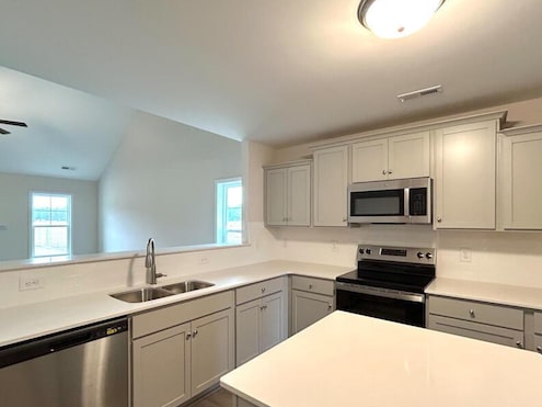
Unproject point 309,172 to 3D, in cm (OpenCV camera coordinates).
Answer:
(43, -33, 325)

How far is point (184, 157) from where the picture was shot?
200 inches

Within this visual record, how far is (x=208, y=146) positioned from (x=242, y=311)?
306 centimetres

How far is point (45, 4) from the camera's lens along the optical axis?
133 cm

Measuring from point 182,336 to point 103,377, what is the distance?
53 cm

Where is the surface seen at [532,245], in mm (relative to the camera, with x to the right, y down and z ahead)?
(2093, 344, 2317)

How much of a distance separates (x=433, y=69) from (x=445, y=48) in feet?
0.77

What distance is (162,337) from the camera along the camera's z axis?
1815mm

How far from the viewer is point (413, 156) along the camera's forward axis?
256 centimetres

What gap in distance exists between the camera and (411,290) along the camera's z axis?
222 cm

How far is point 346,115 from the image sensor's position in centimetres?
276

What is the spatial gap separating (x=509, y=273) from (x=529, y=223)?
1.78 feet

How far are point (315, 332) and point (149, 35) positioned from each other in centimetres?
175

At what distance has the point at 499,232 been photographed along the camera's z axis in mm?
2369

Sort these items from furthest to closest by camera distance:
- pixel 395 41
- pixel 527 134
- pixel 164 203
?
pixel 164 203, pixel 527 134, pixel 395 41

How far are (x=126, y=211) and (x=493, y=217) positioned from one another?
6.52 meters

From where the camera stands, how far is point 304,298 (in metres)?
2.84

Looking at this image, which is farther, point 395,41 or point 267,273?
point 267,273

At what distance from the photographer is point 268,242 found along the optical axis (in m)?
3.70

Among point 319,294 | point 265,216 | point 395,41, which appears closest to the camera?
point 395,41

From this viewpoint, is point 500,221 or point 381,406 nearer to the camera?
point 381,406

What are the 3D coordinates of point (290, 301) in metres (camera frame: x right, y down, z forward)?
(0.20, 1.04, 2.94)

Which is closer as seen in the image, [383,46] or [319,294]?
[383,46]
